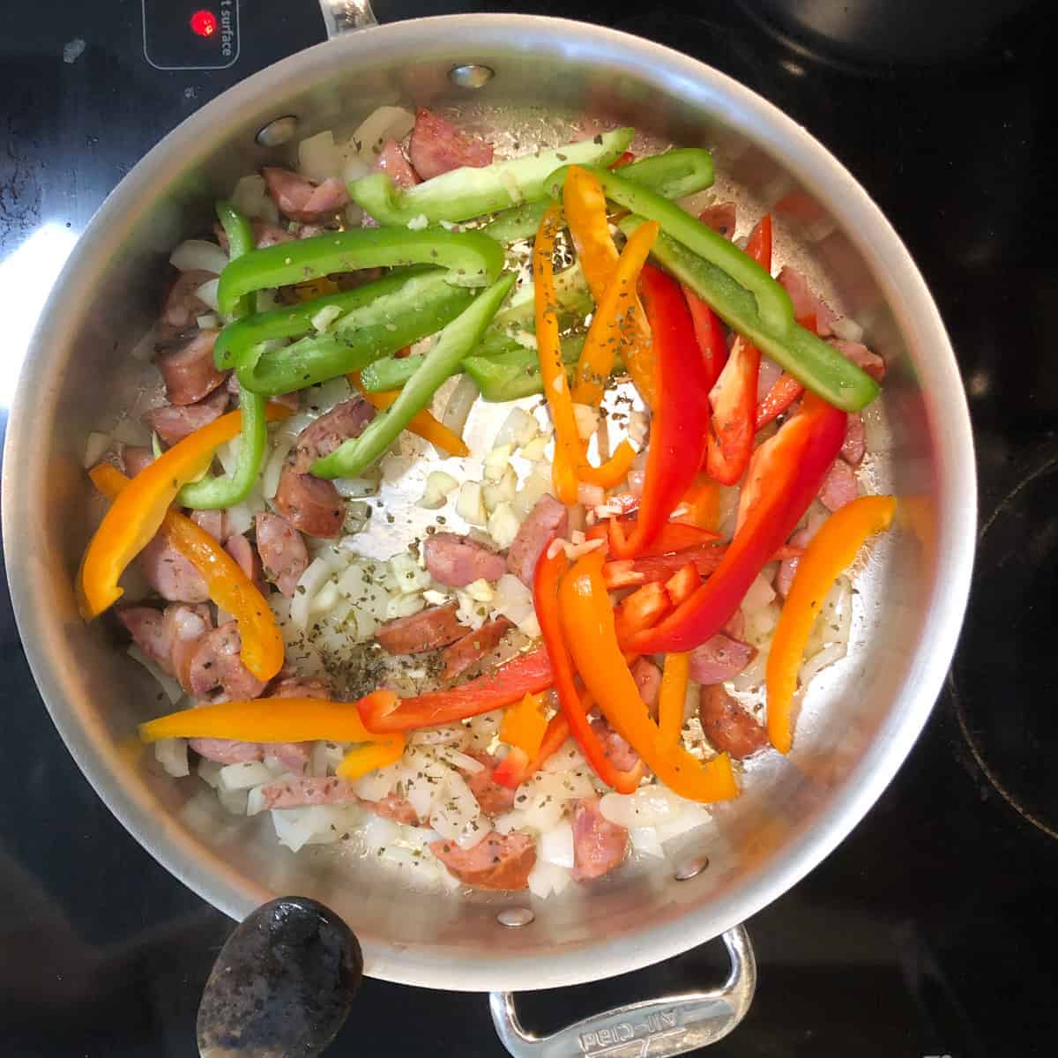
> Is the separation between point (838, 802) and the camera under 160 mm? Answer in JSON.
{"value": false}
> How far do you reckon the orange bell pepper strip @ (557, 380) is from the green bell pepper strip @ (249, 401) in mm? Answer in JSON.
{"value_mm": 94}
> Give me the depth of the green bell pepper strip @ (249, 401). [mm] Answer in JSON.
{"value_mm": 389}
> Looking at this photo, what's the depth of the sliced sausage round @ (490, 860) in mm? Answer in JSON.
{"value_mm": 401}
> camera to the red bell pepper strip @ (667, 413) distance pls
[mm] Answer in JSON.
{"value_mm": 384}
